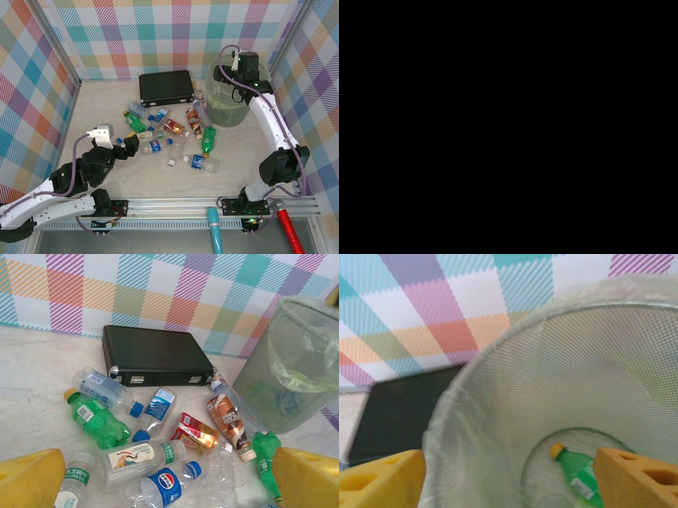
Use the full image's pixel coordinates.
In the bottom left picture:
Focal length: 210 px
Query: depth of the Pepsi bottle at (164, 487)
Reply in plain English.
Result: Roughly 32.3 cm from the viewpoint.
Query: sideways + vertical offset from gripper axis to the Pepsi bottle at (164, 487)
Reply in plain English.
Result: 0.3 cm to the left and 21.8 cm down should do it.
